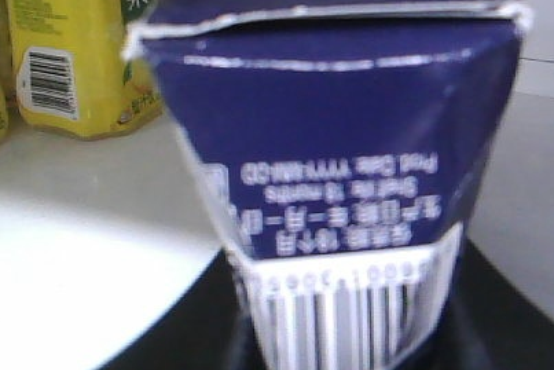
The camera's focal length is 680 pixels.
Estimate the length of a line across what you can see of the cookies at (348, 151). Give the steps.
Physical size ≈ 3.7 cm
Edge pixels: (206, 209), (513, 85)
Apparent size = √((513 − 206)² + (209 − 85)²) = 331 px
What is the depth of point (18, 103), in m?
0.304
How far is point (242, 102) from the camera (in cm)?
7.0
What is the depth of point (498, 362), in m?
0.072
